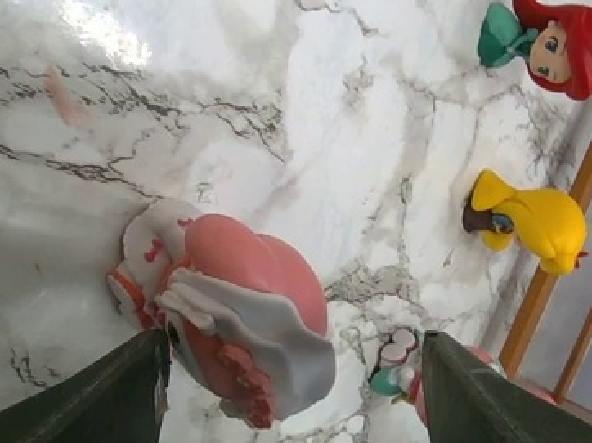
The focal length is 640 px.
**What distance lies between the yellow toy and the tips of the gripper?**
The yellow toy is 18.1 cm away.

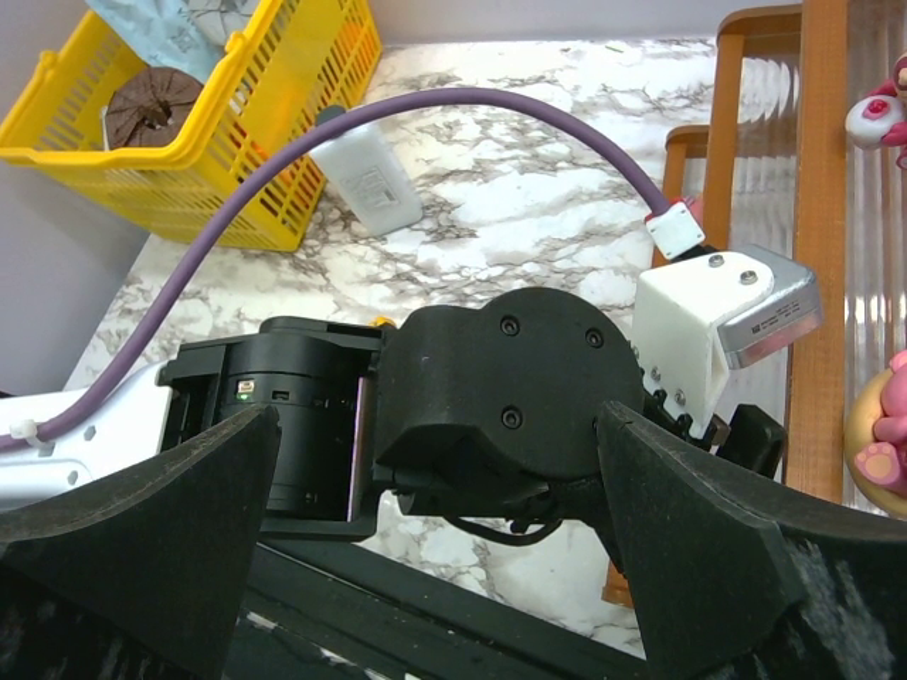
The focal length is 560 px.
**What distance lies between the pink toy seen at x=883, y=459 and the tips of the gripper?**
The pink toy seen at x=883, y=459 is 16.5 cm away.

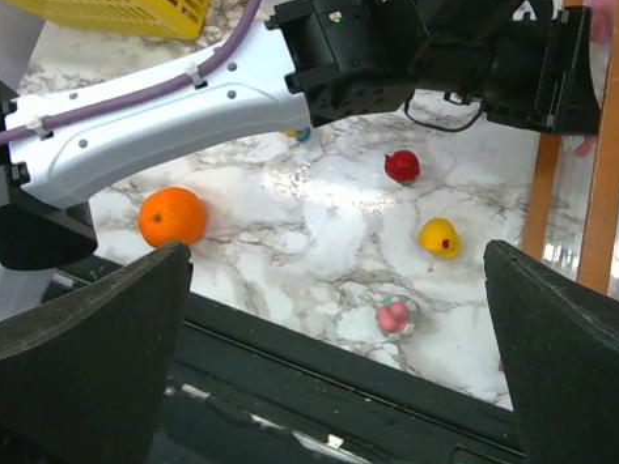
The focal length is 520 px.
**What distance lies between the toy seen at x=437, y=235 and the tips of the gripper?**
The toy seen at x=437, y=235 is 35.7 cm away.

